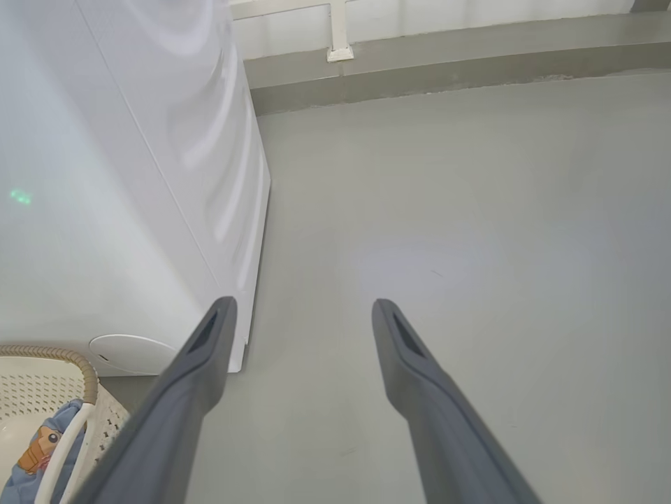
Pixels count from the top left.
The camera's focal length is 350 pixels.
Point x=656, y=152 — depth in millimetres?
558 mm

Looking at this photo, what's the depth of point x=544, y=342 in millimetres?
379 mm

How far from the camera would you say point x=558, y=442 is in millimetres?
316 mm

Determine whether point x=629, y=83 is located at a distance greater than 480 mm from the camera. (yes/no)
yes

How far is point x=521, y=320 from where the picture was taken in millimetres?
398 mm

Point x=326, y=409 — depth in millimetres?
350 mm

